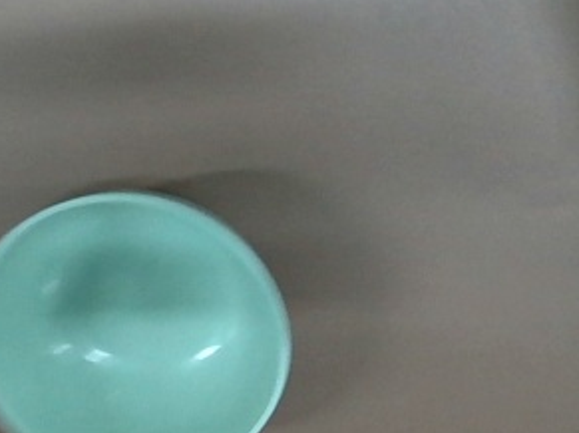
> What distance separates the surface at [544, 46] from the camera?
13.1in
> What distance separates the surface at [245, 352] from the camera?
13.9in
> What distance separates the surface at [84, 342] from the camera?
14.3in
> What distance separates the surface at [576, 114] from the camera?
13.4in
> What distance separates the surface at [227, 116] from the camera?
13.3in
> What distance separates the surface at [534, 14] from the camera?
12.9in
